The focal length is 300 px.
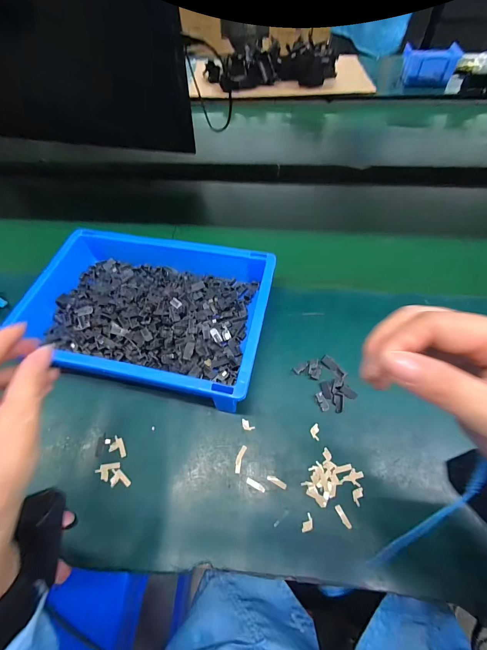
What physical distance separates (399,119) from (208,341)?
2.749ft

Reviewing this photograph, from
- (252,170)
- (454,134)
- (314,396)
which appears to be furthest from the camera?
(454,134)

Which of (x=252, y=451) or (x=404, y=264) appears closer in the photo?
(x=252, y=451)

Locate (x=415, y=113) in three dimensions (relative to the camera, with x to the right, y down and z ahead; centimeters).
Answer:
(45.3, -55.7, 78.4)

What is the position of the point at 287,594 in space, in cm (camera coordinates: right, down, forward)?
(5.4, 33.2, 36.6)

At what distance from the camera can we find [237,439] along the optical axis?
349 mm

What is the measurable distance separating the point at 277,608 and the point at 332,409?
0.791ft

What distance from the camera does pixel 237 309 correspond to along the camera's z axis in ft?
1.36

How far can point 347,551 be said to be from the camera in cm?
29.2

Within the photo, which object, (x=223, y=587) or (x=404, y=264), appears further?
(x=404, y=264)

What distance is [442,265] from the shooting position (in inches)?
19.59

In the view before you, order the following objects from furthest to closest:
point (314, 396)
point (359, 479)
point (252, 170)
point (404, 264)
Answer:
point (252, 170), point (404, 264), point (314, 396), point (359, 479)

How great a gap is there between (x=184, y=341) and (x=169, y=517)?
0.636 ft

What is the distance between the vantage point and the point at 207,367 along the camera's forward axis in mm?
368

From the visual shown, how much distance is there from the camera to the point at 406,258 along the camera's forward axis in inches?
21.60

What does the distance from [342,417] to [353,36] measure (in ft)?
6.57

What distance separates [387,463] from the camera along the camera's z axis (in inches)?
13.05

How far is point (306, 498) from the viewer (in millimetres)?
316

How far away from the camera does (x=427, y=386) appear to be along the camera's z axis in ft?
0.45

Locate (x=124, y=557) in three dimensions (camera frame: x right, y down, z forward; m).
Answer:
(-0.121, 0.235, 0.301)

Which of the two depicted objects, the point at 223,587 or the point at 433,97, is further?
the point at 433,97

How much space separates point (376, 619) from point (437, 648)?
65 mm

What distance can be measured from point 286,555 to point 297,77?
109.6 cm
